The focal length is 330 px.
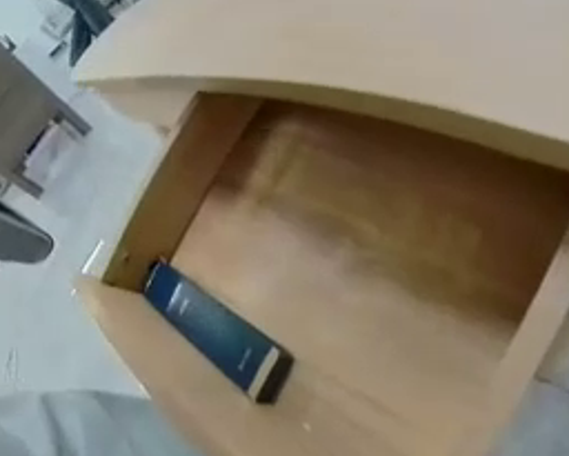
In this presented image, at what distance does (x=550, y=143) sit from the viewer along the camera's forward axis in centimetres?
10.4

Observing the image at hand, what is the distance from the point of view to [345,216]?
26.1cm

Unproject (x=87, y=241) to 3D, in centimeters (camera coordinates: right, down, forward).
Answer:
(-69.3, 2.3, 115.8)

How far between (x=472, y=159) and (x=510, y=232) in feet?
0.211

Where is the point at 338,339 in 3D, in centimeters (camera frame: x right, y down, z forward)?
(3.7, 7.7, 22.4)

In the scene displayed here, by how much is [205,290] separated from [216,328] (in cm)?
5.6

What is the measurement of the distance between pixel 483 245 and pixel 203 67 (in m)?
0.244

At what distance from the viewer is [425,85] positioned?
146 millimetres

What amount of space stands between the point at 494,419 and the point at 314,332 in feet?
0.470

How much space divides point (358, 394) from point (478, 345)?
0.283ft

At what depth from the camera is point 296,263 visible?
10.57 inches

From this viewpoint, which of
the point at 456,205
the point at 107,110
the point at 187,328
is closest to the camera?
the point at 456,205

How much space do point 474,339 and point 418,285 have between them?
2.02 inches

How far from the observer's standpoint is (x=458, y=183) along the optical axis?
222 mm

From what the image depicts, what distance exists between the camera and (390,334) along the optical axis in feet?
0.677

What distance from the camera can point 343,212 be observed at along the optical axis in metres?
0.264

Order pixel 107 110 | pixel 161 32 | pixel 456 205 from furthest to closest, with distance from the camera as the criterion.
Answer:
1. pixel 107 110
2. pixel 161 32
3. pixel 456 205

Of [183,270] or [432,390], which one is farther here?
[183,270]

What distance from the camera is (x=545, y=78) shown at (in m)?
0.122

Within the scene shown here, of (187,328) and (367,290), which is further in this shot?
(187,328)

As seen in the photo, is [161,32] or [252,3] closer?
[252,3]

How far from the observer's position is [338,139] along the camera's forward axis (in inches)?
11.67

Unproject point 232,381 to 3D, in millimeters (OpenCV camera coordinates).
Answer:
(-42, 111, 234)
